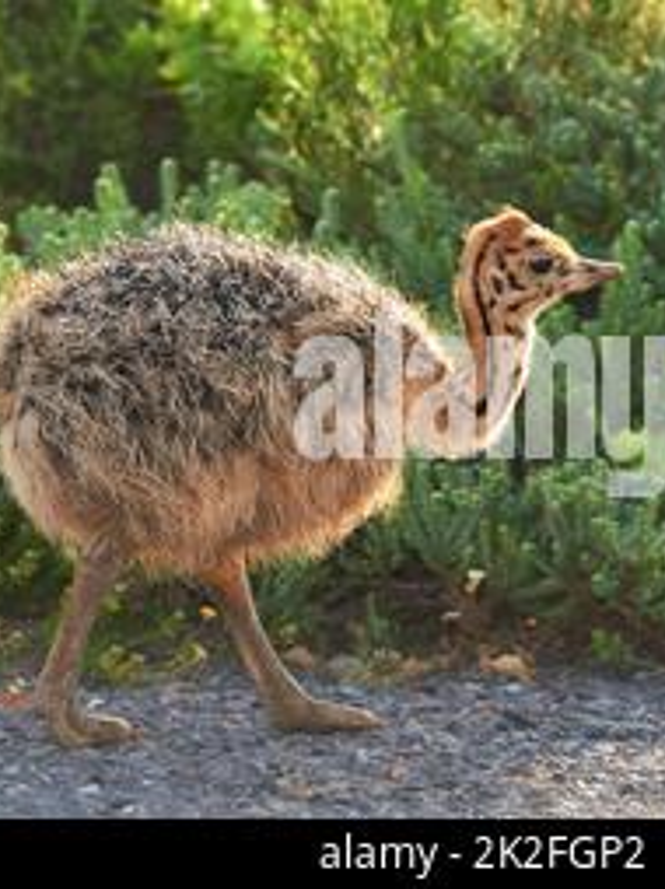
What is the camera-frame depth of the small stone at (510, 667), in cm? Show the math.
Edge pixels: (480, 662), (534, 669)
True size across the line of sight ≈ 13.0 cm
Size in pixels = sqrt((534 - 480)^2 + (669 - 662)^2) = 54 px
Focal length ≈ 3070 px
Depth = focal length * true size / size in pixels = 3070 * 13.0 / 54 = 739.1 cm
